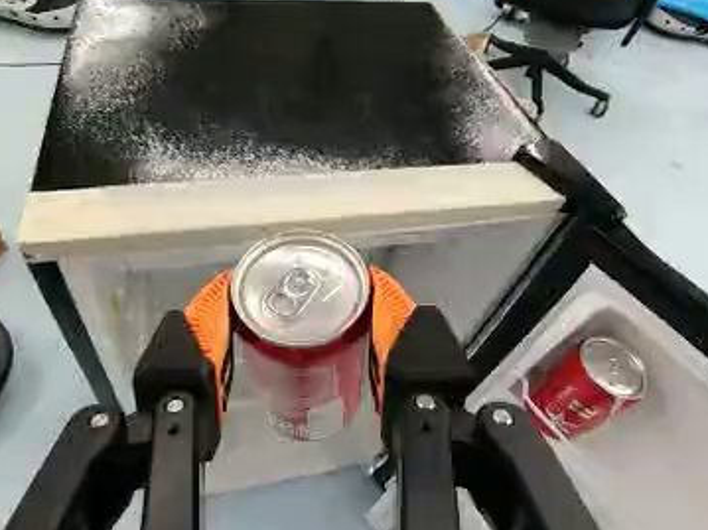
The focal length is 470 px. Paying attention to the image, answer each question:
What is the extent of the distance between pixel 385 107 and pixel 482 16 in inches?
99.71

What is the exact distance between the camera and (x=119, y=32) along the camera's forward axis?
0.468 meters

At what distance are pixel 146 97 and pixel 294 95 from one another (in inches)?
5.61

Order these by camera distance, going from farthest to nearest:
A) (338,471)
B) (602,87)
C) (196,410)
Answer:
(602,87) → (338,471) → (196,410)

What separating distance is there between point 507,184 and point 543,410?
0.207 m

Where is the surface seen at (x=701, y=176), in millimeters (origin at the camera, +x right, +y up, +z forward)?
(1340, 355, 1967)

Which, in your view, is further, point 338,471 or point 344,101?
point 338,471

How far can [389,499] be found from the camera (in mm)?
882

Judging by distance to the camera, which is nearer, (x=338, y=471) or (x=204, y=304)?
(x=204, y=304)

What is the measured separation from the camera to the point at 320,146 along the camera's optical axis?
41.4 cm

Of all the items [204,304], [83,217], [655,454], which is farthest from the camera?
[655,454]

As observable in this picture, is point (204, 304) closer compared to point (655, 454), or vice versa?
point (204, 304)

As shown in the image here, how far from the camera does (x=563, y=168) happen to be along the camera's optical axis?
0.431 meters

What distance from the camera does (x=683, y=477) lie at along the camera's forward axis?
1.389 feet

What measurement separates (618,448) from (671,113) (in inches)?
91.36

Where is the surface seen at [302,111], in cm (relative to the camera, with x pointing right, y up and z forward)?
(-4.9, 14.8, 43.9)

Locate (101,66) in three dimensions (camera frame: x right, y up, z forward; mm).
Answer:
(-251, 198, 426)

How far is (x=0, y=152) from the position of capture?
1339 millimetres

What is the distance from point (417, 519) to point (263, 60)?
0.479m

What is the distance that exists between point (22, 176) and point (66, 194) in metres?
1.273

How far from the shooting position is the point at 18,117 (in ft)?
4.748

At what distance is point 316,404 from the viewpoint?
0.213 meters

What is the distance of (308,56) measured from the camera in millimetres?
503
